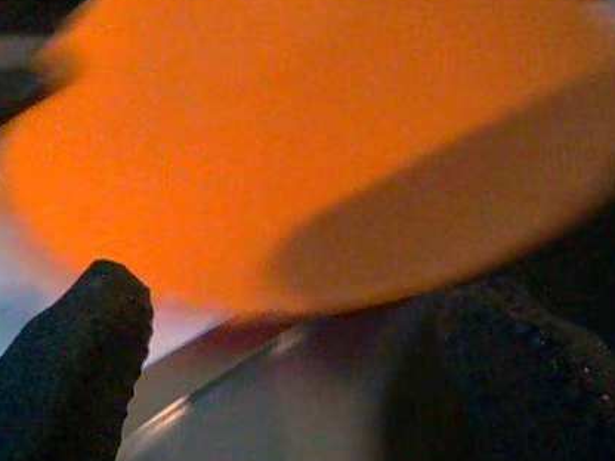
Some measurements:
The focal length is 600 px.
Which is at less depth: the spot at pixel [532, 336] or the spot at pixel [348, 452]?
=> the spot at pixel [532, 336]
Relative to the camera, is the spot at pixel [324, 358] nearer than the spot at pixel [77, 303]? Write 1 for yes and 0 for no.
=> 0
How far does the camera sit from the spot at pixel [262, 336]?
=> about 18.3 centimeters
Does the spot at pixel [247, 432] lie beyond 40 centimeters of the camera? Write 1 for yes and 0 for no.
=> 0
For the log: distance between the spot at pixel [348, 452] and the spot at pixel [532, 336]?
=> about 9.2 centimeters
